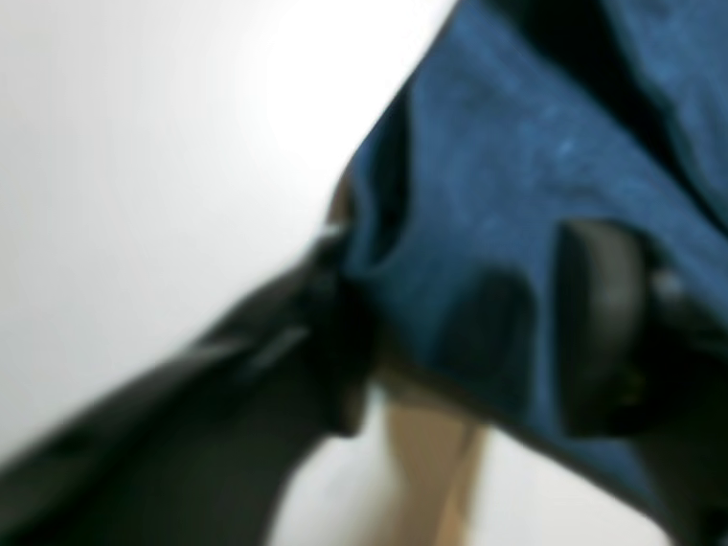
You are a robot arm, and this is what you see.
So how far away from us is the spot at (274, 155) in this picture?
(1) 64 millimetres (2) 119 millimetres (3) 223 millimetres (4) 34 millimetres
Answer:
2
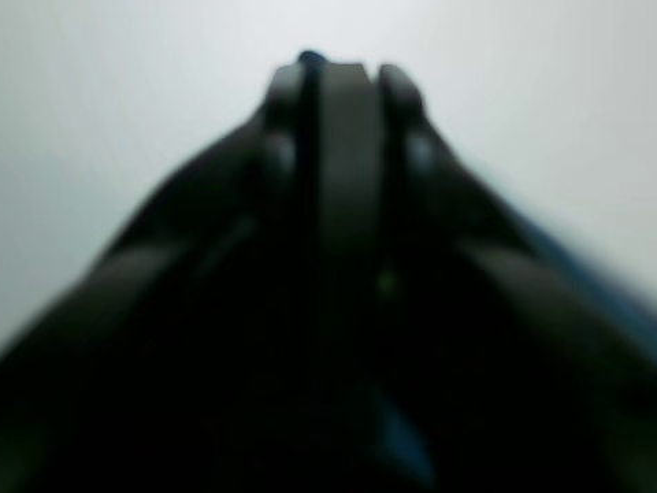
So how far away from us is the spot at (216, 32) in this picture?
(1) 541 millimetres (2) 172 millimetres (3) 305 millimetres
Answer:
2
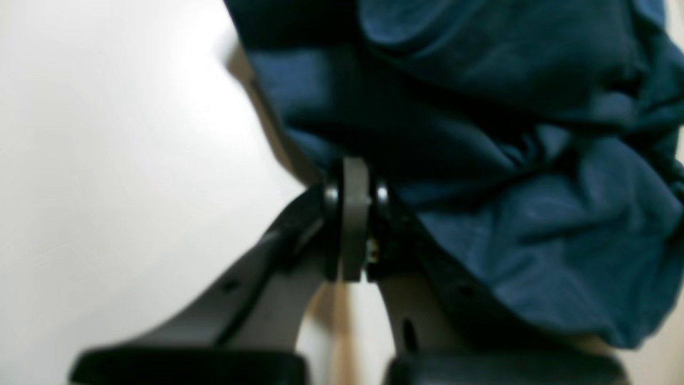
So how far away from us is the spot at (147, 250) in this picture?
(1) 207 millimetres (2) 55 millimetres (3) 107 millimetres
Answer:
3
